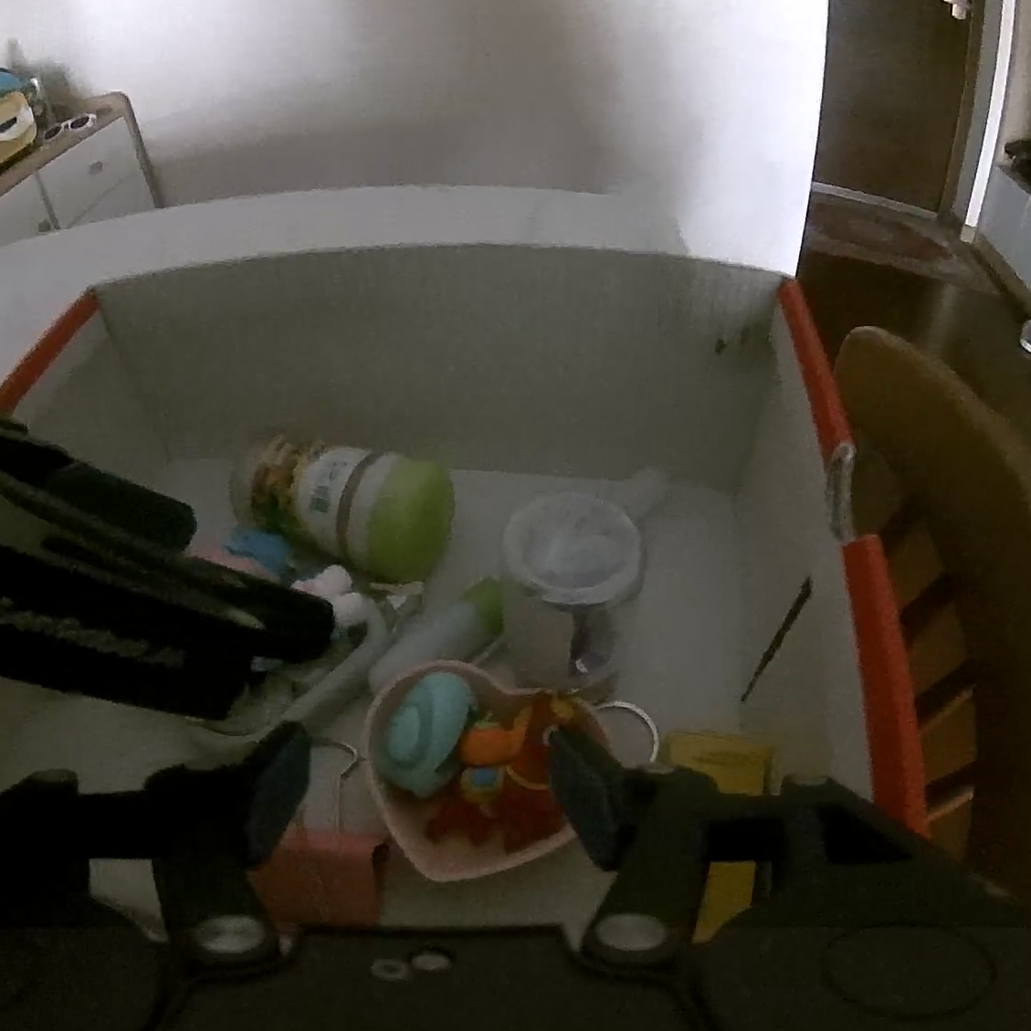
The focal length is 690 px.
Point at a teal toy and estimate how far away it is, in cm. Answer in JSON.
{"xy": [426, 720], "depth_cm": 18.2}
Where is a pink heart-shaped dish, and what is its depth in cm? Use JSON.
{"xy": [476, 843], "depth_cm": 17.5}
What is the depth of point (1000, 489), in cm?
22.4
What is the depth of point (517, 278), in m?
0.206
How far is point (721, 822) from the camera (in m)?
0.081
